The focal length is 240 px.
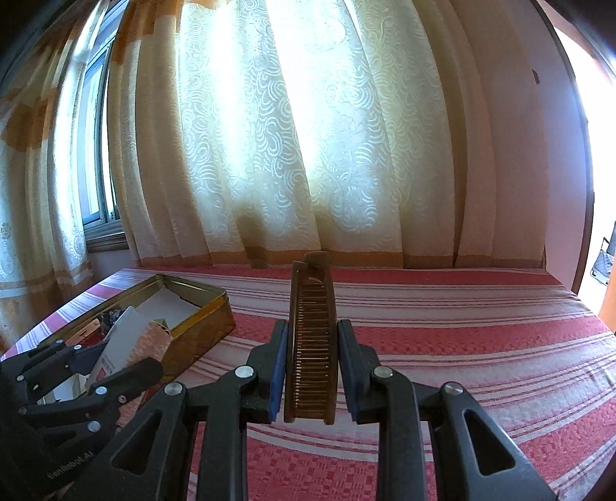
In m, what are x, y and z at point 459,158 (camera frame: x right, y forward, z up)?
(0.254, 0.314, 0.182)

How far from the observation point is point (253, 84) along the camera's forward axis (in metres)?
0.322

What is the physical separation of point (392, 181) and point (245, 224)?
30.0 centimetres

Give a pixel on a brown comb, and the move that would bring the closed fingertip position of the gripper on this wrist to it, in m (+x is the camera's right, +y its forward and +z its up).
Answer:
[312,339], offset (0.000, -0.018, 0.001)

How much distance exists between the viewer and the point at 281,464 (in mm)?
127

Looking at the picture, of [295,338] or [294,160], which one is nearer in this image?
[295,338]

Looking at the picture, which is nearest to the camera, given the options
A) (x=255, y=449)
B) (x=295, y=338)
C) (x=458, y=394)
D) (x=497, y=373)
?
(x=458, y=394)

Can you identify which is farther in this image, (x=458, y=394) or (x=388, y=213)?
(x=388, y=213)

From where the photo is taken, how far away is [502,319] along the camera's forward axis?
0.787ft

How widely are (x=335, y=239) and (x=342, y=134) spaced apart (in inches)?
7.58

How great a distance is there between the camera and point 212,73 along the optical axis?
0.348m

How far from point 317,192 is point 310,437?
1.237 feet

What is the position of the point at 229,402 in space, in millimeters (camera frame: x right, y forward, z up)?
(-25, 62, -42)

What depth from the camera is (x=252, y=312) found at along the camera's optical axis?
33.2 cm

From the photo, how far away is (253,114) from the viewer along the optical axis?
0.353 m

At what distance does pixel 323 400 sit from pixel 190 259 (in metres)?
0.523

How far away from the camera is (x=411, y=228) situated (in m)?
0.401

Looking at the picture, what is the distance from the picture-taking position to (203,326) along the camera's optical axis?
247 mm
